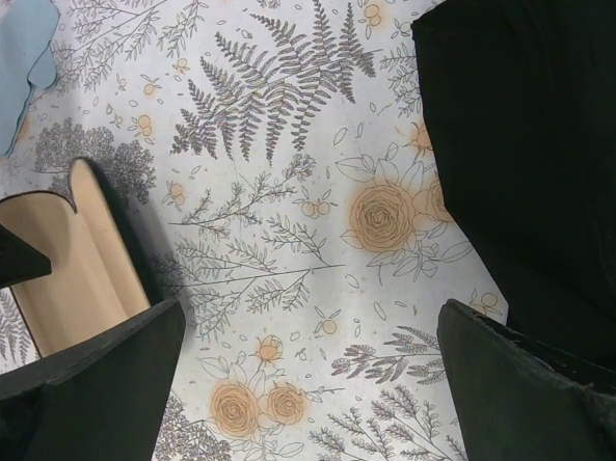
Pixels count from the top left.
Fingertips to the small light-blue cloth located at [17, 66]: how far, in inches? 15.2 inches.
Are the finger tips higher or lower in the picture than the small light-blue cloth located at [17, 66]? Lower.
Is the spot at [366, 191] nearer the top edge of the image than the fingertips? Yes.
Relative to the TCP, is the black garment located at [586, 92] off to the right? Yes.
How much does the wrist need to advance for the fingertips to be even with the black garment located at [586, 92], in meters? 0.109 meters.
